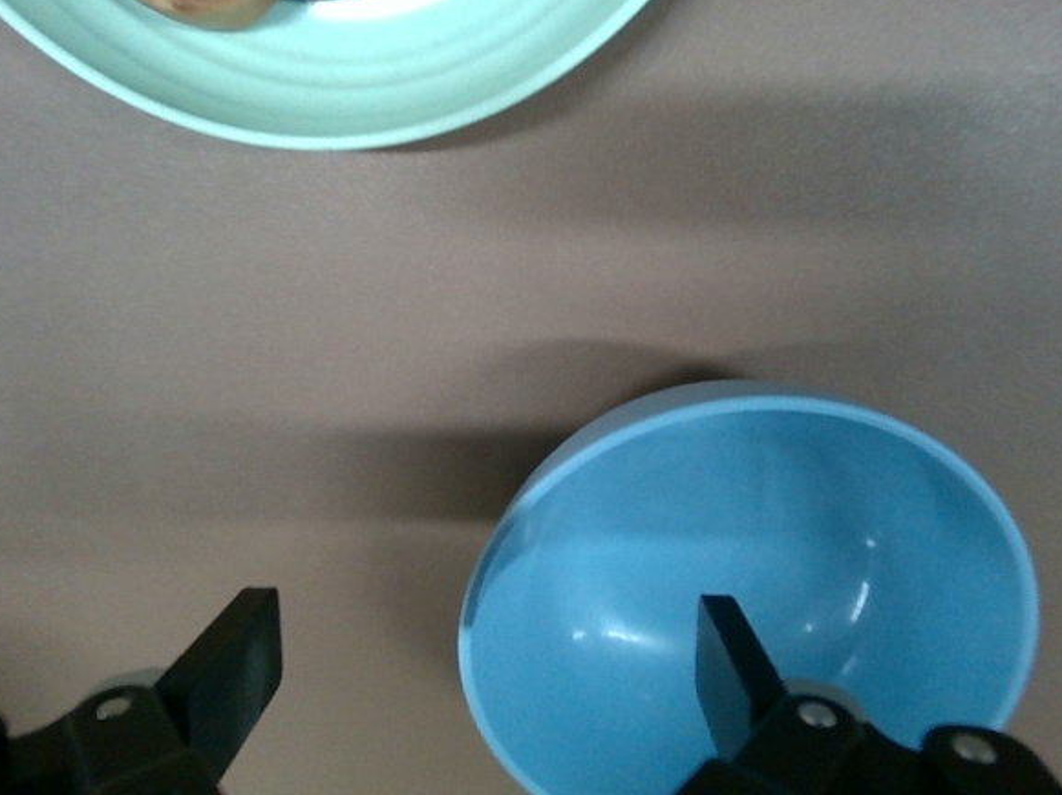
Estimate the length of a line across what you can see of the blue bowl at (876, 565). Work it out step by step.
Physical size ≈ 12.7 cm
Edges: (459, 630), (1015, 525)
Size in pixels = √((1015 - 459)² + (630 - 525)²) = 566 px
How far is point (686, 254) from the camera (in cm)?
19.2
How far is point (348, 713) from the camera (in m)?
0.250
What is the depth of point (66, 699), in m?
0.253
